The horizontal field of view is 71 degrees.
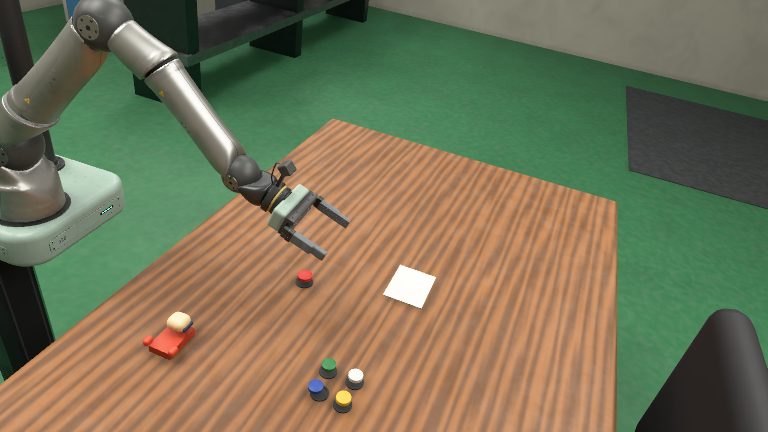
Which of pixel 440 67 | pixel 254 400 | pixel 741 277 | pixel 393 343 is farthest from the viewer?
pixel 440 67

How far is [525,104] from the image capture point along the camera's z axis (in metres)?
4.985

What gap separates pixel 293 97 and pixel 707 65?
4.880 metres

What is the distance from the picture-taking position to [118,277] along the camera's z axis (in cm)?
243.4

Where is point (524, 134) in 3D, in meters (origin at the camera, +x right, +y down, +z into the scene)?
(1.151, -0.668, 4.409)

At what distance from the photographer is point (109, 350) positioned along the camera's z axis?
1083mm

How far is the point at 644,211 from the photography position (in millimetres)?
3624

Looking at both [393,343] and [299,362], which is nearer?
[299,362]

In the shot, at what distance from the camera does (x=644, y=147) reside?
450.6 cm

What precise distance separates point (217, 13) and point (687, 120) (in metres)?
4.467

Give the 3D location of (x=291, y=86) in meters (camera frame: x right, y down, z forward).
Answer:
(-0.783, -1.097, 4.556)

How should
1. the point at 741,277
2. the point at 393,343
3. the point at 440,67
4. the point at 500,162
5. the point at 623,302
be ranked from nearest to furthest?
the point at 393,343, the point at 623,302, the point at 741,277, the point at 500,162, the point at 440,67

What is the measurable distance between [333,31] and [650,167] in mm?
3643

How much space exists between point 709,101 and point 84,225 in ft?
20.902

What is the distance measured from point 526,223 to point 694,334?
5.126 ft

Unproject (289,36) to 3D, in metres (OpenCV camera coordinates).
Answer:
(-0.887, -1.685, 5.052)

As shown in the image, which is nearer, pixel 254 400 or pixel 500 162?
pixel 254 400

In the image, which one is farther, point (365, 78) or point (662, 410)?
point (365, 78)

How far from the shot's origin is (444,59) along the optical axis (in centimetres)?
576.4

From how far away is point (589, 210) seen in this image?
1.818 meters

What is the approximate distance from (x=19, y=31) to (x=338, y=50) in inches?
178.70

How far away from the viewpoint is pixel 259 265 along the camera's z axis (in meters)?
1.356

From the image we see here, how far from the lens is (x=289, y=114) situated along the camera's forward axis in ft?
13.442
